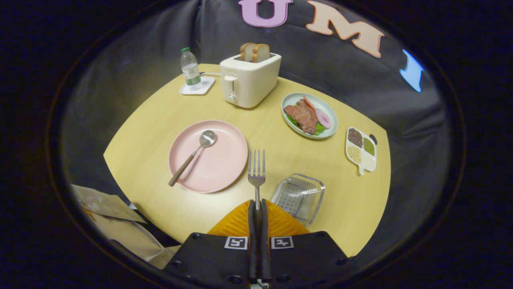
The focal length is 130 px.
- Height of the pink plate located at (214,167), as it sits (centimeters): 2.3
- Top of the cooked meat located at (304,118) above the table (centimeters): 4.9
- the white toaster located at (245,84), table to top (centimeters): 16.6
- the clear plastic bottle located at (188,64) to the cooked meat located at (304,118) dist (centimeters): 44.5
